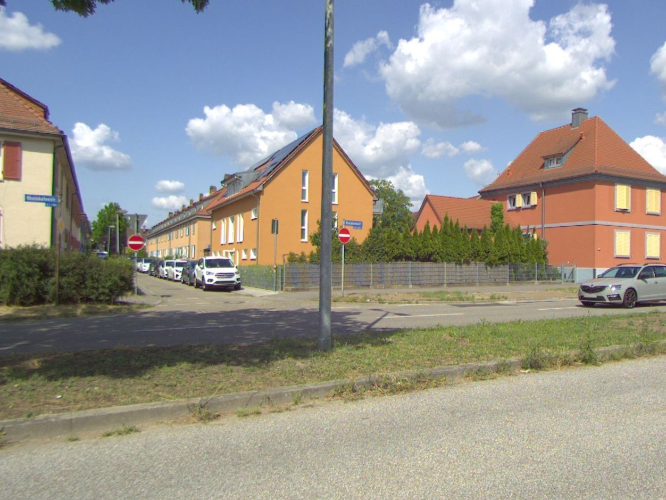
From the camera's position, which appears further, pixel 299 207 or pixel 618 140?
pixel 299 207

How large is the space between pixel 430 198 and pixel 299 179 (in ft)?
34.0

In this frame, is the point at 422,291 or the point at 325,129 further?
the point at 422,291

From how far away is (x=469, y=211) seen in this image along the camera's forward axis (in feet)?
116

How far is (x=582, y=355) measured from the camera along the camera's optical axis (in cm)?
698

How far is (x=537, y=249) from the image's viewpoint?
2994cm

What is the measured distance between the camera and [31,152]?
22643 millimetres

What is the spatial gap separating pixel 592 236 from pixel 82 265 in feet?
87.4

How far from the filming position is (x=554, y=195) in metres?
32.6

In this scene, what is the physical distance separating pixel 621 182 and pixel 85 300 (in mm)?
29328

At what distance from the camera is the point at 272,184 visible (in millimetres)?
38453

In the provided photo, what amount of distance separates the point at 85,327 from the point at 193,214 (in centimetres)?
5229

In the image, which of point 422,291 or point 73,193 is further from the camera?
point 73,193

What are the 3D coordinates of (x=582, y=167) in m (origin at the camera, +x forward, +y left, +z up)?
(30.33, -15.08, 4.73)

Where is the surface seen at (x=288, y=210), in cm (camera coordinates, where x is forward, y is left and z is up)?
(3893, 316, 276)

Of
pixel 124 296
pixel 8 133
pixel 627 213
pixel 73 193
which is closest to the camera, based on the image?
pixel 124 296

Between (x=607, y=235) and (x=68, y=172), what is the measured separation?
108 feet

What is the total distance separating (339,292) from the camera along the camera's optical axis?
19942 mm

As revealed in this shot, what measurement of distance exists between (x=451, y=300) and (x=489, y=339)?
36.6ft

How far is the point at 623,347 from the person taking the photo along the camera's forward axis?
7375mm

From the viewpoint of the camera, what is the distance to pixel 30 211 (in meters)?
22.6

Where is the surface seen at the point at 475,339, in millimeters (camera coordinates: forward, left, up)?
(7598, -2116, -1283)

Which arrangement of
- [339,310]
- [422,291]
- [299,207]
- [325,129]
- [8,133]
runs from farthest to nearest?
[299,207] > [8,133] > [422,291] > [339,310] > [325,129]
